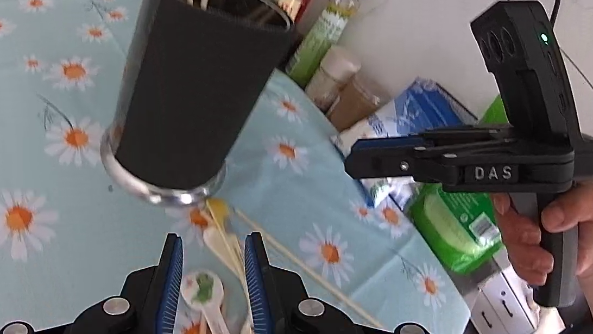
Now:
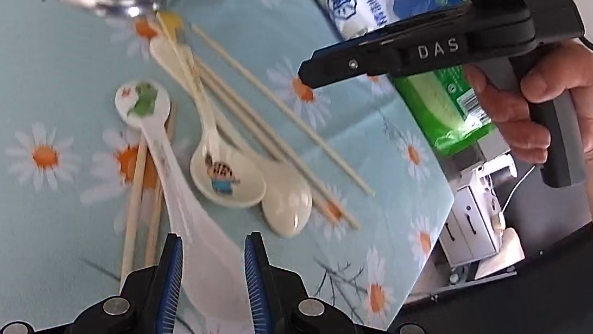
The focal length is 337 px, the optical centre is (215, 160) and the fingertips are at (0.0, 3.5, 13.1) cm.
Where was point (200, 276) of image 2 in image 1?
out of view
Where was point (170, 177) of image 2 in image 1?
out of view
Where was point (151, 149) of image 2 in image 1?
[210, 326]
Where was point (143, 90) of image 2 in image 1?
[202, 280]
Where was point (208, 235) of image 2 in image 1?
out of view
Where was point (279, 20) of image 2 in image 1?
[308, 187]
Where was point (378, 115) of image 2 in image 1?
[396, 258]
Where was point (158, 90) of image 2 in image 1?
[214, 278]
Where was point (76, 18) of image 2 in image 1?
[141, 209]
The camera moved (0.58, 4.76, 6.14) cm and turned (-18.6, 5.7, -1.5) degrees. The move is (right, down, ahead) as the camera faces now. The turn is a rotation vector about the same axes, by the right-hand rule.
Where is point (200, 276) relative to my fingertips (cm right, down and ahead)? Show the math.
Same point in image 1: out of view, so can't triangulate
Depth by eye ≈ 15.7 cm
Right of the camera ≈ -0.7 cm
Down from the camera ≈ 5.7 cm
Offset = (right, down, depth) - fingertips = (-0.7, 5.7, 15.7) - (0.0, 3.5, 13.1) = (-0.7, 2.2, 2.6) cm
Between the fingers? no
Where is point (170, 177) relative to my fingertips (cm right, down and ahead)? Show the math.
Same point in image 1: out of view, so can't triangulate
Depth by eye ≈ 17.5 cm
Right of the camera = (x - centre x) × depth / focal length = (170 - 215) × 17.5 / 337 = -2.3 cm
Down from the camera = (y - centre y) × depth / focal length = (177 - 160) × 17.5 / 337 = 0.9 cm
Offset = (right, down, depth) - fingertips = (-2.3, 0.9, 17.5) - (0.0, 3.5, 13.1) = (-2.3, -2.6, 4.4) cm
Between the fingers? no
